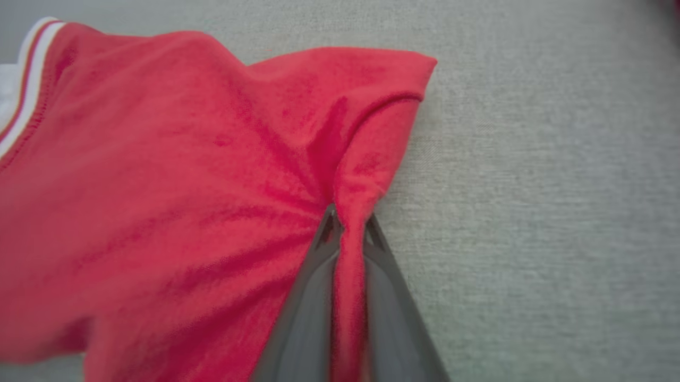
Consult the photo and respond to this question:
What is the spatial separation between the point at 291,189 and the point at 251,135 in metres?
0.032

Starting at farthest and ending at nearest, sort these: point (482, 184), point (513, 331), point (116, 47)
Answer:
point (116, 47), point (482, 184), point (513, 331)

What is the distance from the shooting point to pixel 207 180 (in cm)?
10.2

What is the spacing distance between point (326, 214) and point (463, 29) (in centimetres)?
14.6

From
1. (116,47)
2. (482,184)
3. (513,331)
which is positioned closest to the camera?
(513,331)

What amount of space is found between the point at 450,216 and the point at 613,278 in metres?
0.053

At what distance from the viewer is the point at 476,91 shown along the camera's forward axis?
12.7 cm

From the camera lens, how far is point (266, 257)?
0.292 ft

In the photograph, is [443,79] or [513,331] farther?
[443,79]

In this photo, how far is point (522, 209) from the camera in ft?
0.314

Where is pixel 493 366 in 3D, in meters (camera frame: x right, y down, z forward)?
(0.045, 0.052, 0.075)

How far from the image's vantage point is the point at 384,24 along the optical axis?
0.170 m

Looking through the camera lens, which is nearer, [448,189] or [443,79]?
[448,189]

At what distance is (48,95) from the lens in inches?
5.06

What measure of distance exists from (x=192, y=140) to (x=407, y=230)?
0.095 meters

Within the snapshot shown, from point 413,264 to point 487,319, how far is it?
2.7 cm

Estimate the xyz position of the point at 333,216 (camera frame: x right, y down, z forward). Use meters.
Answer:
(-0.002, 0.009, 0.090)

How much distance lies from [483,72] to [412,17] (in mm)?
69

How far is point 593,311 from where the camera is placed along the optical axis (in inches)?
3.03

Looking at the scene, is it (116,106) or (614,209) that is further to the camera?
(116,106)

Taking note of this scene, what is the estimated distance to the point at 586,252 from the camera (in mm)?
85

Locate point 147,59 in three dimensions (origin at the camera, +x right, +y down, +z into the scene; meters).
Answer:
(-0.093, -0.063, 0.125)

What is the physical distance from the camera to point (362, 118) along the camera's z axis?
10.2 cm
